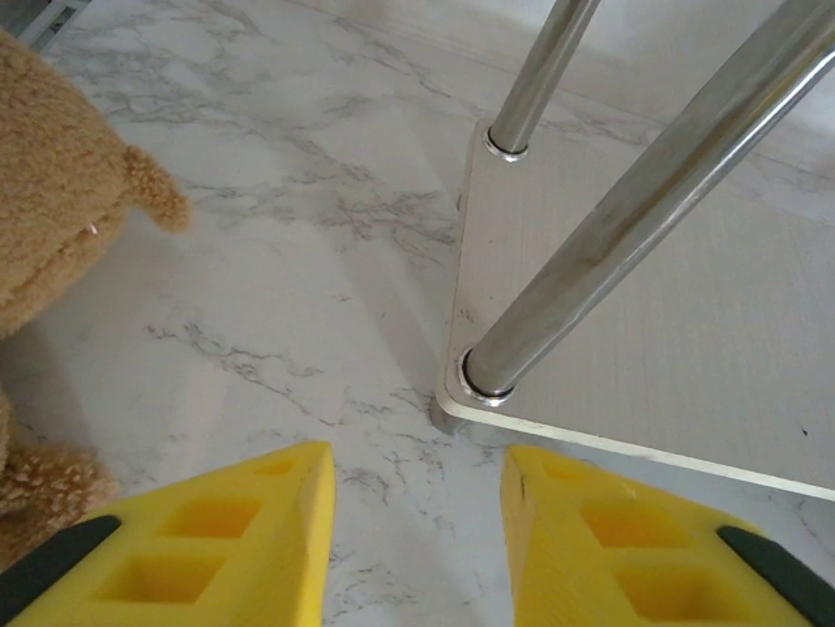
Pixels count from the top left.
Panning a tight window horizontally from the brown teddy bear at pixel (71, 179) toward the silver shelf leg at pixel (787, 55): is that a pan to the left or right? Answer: Right
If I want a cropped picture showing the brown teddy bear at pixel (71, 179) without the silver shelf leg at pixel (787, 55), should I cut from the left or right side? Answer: Right
